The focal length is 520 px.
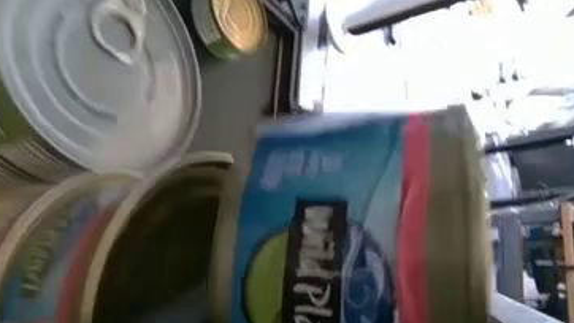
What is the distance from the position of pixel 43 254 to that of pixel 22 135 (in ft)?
0.188

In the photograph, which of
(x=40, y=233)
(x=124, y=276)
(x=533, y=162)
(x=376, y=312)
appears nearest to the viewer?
(x=376, y=312)

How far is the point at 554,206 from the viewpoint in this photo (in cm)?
315.6

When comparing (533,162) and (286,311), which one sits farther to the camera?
(533,162)

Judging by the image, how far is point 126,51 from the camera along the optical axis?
197mm

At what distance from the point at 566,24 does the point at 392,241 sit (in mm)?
4645

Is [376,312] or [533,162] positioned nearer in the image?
[376,312]

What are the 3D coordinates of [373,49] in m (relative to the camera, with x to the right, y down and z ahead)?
(0.514, -0.656, 3.135)

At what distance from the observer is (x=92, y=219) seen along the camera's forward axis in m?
0.118

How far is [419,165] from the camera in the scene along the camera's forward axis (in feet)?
0.270

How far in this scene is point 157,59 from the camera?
0.686 ft

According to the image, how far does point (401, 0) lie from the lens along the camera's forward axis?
2.652 metres

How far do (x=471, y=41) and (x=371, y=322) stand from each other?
4.206 meters

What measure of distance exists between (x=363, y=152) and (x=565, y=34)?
4.615 meters

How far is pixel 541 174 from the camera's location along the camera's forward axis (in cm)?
360.9

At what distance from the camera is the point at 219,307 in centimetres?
8.3

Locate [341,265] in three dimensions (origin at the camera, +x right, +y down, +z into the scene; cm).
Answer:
(0.8, 1.6, 7.8)

